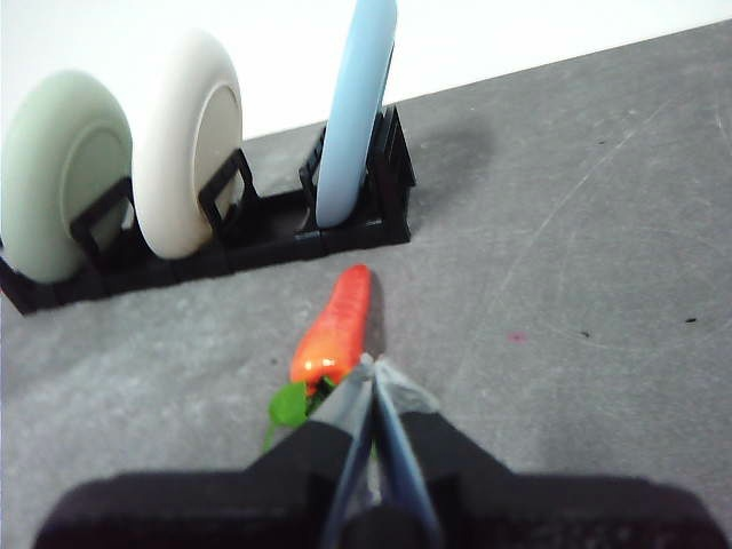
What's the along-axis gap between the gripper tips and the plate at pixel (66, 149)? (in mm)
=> 323 mm more.
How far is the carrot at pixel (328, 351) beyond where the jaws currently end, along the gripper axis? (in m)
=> Roughly 0.135 m ahead of the tips.
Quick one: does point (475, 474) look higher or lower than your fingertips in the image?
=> Point (475, 474) is lower in the image.
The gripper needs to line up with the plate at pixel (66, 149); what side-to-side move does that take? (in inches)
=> Estimate: 10.0 in to the left.
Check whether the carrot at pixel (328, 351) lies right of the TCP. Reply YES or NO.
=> NO
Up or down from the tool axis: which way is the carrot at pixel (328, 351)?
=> Move down.
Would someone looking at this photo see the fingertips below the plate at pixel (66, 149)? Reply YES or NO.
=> YES.
